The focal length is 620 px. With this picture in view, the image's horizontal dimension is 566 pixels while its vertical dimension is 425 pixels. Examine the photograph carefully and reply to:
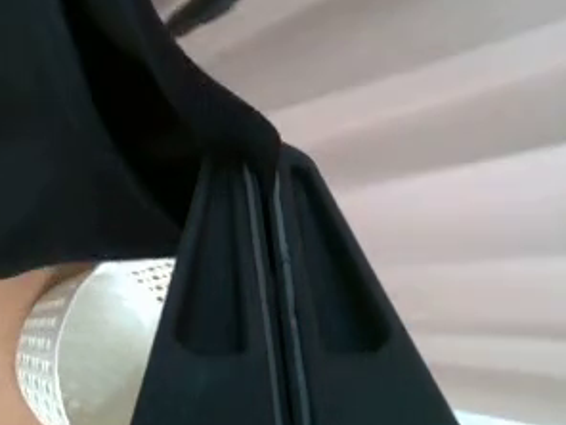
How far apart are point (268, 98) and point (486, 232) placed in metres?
0.399

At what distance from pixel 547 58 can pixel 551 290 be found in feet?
1.186

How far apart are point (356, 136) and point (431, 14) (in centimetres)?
25.4

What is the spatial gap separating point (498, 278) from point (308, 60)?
0.437 m

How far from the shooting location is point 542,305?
959 mm

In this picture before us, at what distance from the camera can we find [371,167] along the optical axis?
100.2 centimetres

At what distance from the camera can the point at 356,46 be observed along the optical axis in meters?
0.868

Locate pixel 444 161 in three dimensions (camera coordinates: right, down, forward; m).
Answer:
(0.224, -0.073, 0.904)

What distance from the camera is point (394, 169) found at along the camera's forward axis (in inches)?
38.40

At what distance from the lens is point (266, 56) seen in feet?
3.208

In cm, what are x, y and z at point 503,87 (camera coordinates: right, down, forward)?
(26.4, -15.3, 77.8)

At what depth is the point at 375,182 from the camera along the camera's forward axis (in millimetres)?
1020

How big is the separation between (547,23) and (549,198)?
243mm

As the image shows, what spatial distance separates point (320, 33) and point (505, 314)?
0.530 m

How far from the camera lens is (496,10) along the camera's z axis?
0.716 meters

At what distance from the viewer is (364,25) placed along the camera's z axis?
835 mm

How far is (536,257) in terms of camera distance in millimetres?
910

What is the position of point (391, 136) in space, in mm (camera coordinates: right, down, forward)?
(155, -113, 935)
